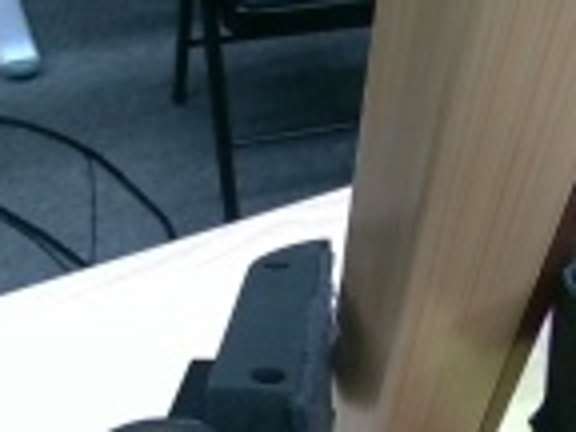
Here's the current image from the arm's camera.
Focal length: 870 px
I'd like the distance from the camera to the spot at pixel (x=274, y=298). (Unit: millimeters)
Roughly 93 millimeters.
Between the spot at pixel (x=442, y=298) and the spot at pixel (x=102, y=114), which is at greater depth?
The spot at pixel (x=102, y=114).
Which of the spot at pixel (x=366, y=366) and the spot at pixel (x=454, y=6) is the camera farther from?
The spot at pixel (x=366, y=366).
Guess how far the spot at pixel (x=482, y=78) is from the lens. (Unit: millimeters)
Roughly 72 millimeters.
Not the pixel distance, the real one: how far is the spot at pixel (x=366, y=366) from the spot at pixel (x=442, y=298)? (Unit: millimeters)
Roughly 15 millimeters.
How far away does the spot at pixel (x=62, y=122) sit from the point where this was shot? (Unit: millimeters)
Roughly 1576 millimeters.
Distance between the spot at pixel (x=274, y=298) and the spot at pixel (x=454, y=6) please
(Unit: millimeters)
Roughly 38 millimeters.
what's the real distance the spot at pixel (x=62, y=122) to the spot at pixel (x=482, y=78)
(Unit: millimeters)
Roughly 1564 millimeters.
